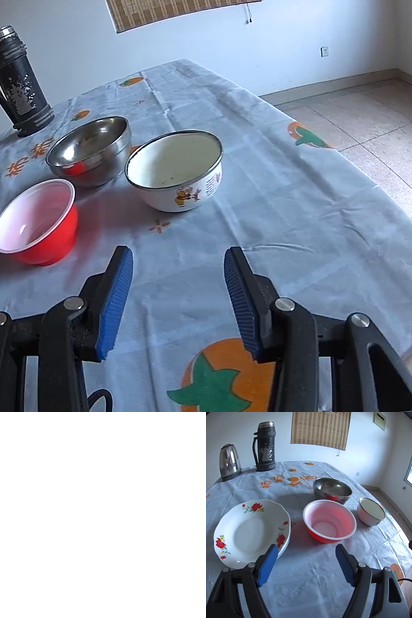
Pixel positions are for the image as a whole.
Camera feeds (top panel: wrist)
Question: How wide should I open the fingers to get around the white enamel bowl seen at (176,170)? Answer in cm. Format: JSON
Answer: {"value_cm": 10.3}

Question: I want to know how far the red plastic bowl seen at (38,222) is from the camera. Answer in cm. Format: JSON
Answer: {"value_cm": 31.0}

